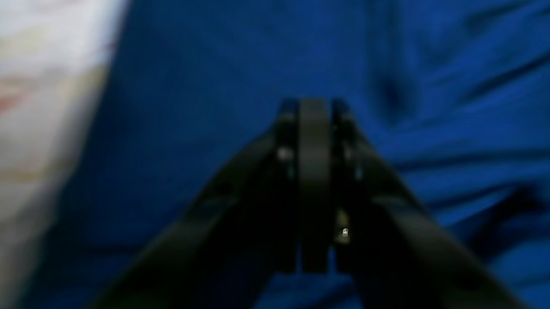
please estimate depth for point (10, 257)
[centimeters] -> 19.3 centimeters
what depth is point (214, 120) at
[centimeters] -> 21.2 centimeters
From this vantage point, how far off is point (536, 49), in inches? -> 9.0 inches
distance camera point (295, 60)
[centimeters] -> 22.0 centimeters
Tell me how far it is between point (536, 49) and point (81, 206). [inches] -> 10.4 inches
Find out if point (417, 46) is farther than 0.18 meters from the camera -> Yep
